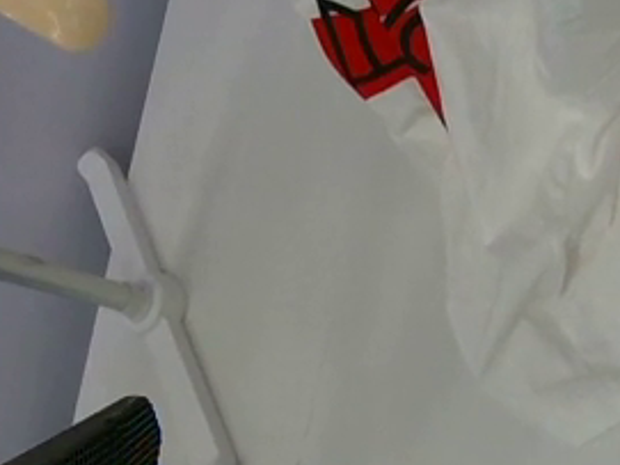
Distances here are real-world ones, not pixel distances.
The segment joining the spot at (509, 49) and the spot at (387, 246) has a length of 177 mm.
The camera's distance to the spot at (319, 255) comes out to 705 mm.
Measured from the camera, the spot at (387, 246) is 662 mm away.
The depth at the spot at (8, 232) is 848 mm.
